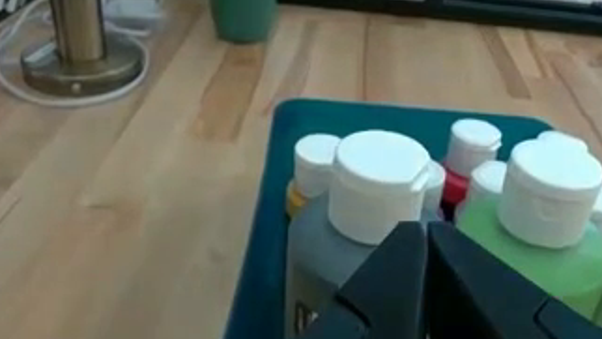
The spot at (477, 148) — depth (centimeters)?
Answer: 30.2
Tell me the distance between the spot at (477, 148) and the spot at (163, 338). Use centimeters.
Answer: 18.6
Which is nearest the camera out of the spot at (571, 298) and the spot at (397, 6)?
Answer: spot at (571, 298)
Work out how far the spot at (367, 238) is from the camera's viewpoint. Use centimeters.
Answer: 16.8
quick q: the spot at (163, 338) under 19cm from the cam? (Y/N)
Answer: N
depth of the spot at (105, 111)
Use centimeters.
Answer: 51.2
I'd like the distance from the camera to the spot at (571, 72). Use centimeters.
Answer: 63.3
